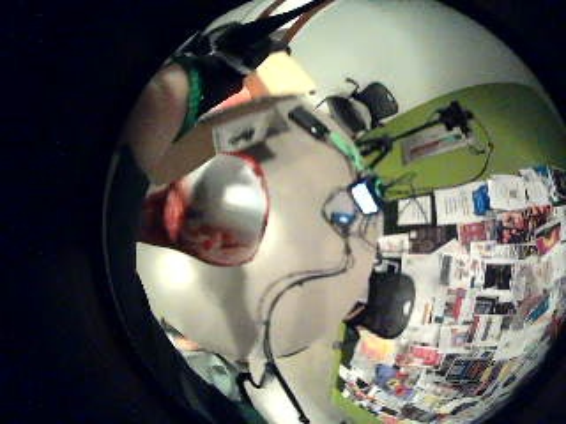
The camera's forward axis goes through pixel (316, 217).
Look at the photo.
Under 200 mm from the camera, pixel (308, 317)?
No

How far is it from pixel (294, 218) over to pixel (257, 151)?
232 mm

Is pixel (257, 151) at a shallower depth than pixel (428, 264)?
Yes

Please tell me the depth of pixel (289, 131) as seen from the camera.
415 mm

